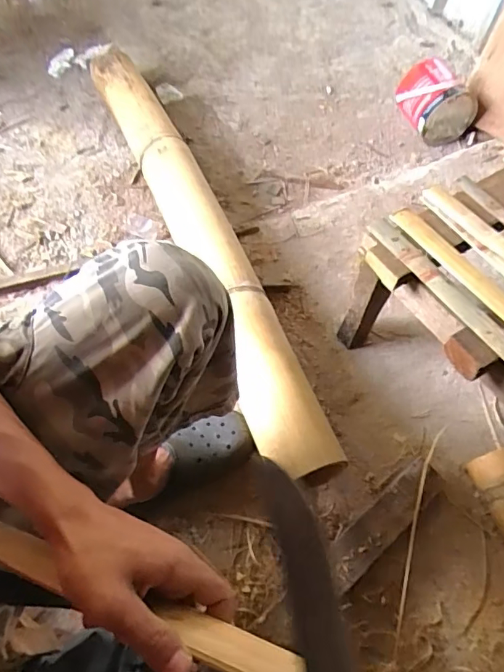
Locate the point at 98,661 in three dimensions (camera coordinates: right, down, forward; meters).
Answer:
(-0.201, 0.427, 0.650)

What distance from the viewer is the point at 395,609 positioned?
0.75 metres

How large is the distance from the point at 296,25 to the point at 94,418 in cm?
157.4

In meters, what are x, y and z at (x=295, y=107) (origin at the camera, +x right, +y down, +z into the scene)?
(0.125, -0.658, 1.424)

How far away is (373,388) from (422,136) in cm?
78.4

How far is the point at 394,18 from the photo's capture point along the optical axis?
1783 mm

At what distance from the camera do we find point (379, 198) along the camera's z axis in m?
1.20

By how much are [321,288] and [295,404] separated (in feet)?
1.17

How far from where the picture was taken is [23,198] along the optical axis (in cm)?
117.7

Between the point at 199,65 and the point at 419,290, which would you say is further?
the point at 199,65

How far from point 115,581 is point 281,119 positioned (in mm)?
1318

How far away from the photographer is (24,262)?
3.556 feet

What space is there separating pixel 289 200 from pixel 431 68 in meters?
0.53

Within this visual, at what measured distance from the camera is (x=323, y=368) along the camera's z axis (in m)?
0.96

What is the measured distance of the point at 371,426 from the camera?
0.92 meters

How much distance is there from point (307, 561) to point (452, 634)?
61.1 cm

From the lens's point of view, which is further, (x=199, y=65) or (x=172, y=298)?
(x=199, y=65)

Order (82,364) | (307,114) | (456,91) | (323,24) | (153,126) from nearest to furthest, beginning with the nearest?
1. (82,364)
2. (153,126)
3. (456,91)
4. (307,114)
5. (323,24)

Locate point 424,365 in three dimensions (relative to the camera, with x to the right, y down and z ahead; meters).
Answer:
(0.338, 0.059, 0.971)

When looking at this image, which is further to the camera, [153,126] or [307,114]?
[307,114]

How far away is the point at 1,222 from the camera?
3.736ft

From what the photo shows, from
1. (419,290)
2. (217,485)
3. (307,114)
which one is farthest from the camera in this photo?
(307,114)

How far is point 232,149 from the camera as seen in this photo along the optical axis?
4.243 feet
